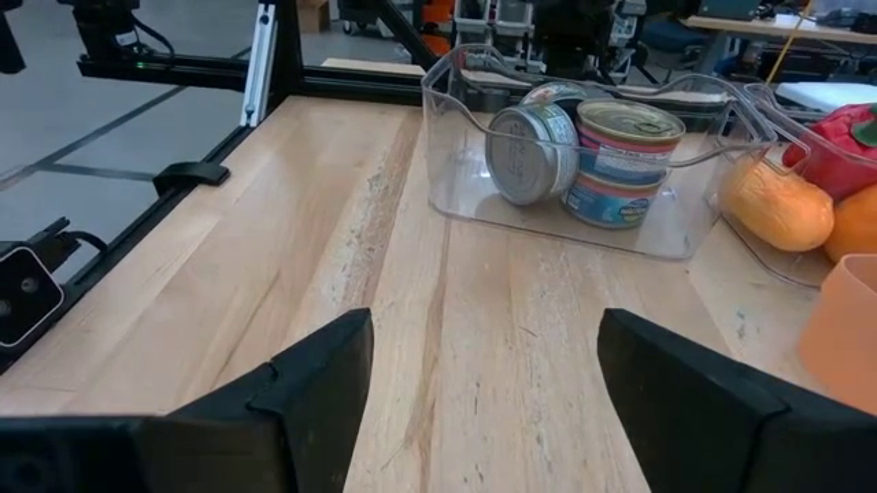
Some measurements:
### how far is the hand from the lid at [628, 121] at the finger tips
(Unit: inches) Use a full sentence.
The separation between the fingertips and the lid at [628, 121] measures 12.6 inches.

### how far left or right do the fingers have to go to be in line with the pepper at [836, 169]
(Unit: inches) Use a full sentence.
Compared with the fingertips, the pepper at [836, 169] sits off to the side by 12.8 inches to the right.

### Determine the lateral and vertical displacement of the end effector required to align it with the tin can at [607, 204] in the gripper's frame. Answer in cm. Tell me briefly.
Move 13.2 centimeters to the right and 4.2 centimeters down.

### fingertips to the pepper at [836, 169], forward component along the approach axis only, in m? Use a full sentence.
The remaining forward travel before the fingers are even with the pepper at [836, 169] is 0.280 meters.

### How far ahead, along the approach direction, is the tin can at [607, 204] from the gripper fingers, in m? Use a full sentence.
Counting only the direction the gripper points, the tin can at [607, 204] is ahead of the jaw tips by 0.274 meters.

